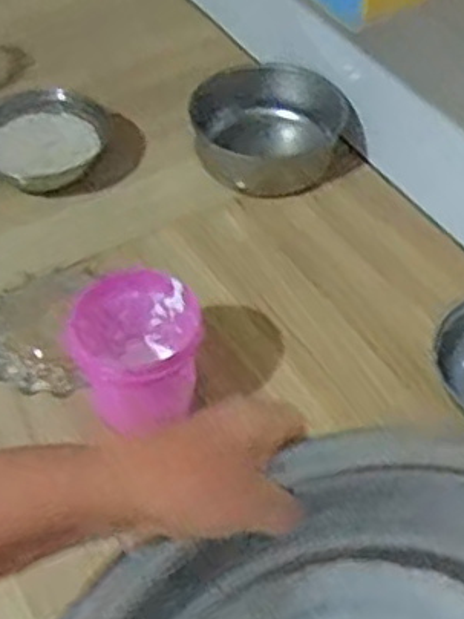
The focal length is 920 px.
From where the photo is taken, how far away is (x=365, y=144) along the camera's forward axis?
89.6cm

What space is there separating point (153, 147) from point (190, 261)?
0.130 m

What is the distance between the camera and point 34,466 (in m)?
0.365

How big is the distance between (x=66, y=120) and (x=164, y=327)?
0.294 metres

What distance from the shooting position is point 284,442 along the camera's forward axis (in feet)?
1.408

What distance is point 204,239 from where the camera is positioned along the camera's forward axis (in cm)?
87.9

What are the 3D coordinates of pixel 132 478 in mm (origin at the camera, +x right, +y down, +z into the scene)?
(-40, 68, 370)

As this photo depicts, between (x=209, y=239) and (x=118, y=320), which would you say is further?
(x=209, y=239)

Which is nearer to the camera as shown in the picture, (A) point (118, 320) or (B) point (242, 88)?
(A) point (118, 320)

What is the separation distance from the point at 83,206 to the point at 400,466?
1.705 feet

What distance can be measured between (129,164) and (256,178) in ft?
0.420

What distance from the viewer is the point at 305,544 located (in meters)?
0.485

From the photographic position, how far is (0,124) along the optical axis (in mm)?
895

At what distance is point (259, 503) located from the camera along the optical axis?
411mm

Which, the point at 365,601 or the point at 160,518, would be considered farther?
the point at 365,601

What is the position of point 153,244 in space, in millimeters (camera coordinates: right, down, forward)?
(-74, -62, 866)

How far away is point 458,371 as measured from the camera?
750 mm

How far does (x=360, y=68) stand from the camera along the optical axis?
935 mm

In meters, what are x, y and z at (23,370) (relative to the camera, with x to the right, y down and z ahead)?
(-0.167, 0.048, 0.736)

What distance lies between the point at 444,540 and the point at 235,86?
57.5 centimetres

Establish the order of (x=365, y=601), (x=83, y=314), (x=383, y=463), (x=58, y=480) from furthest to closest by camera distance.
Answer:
(x=83, y=314) → (x=365, y=601) → (x=383, y=463) → (x=58, y=480)

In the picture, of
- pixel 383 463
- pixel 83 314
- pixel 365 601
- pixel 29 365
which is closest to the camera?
pixel 383 463

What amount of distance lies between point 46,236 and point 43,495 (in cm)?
52.2
